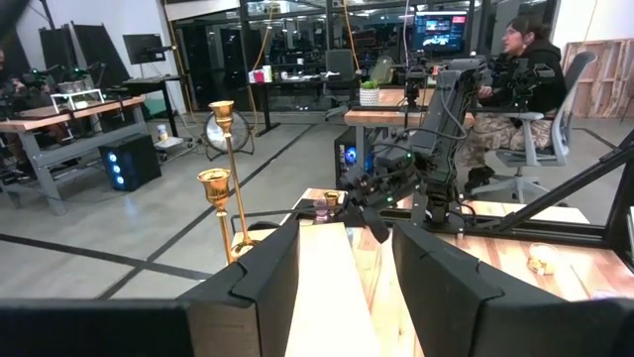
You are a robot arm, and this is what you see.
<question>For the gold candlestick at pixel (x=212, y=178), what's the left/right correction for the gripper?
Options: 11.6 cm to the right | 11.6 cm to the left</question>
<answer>11.6 cm to the left</answer>
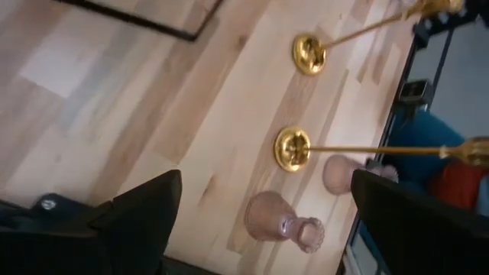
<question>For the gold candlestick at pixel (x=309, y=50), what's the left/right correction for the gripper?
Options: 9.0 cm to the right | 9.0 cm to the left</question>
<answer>9.0 cm to the right</answer>
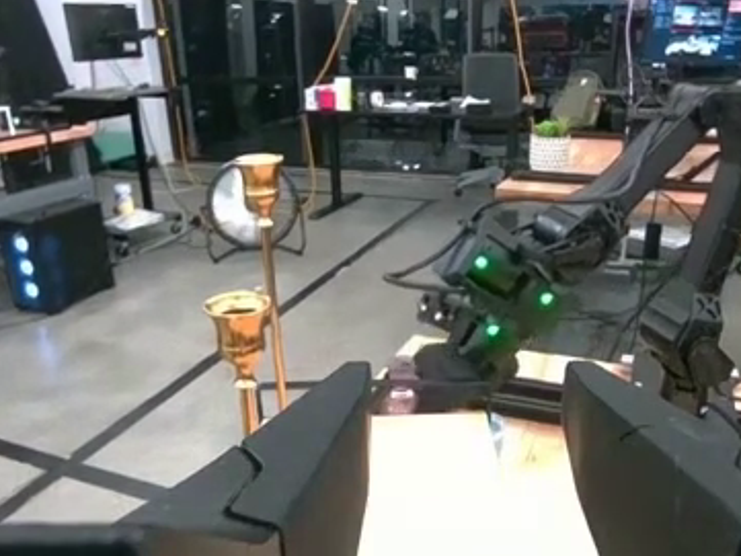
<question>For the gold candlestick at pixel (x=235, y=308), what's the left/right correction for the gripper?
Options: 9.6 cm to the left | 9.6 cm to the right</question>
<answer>9.6 cm to the left</answer>
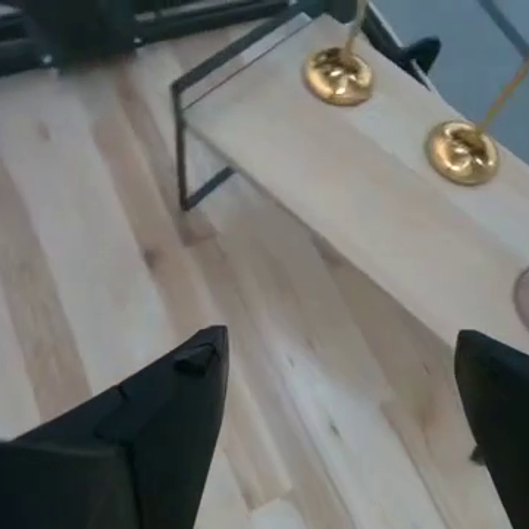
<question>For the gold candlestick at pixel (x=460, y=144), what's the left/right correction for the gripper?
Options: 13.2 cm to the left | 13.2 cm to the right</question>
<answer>13.2 cm to the right</answer>
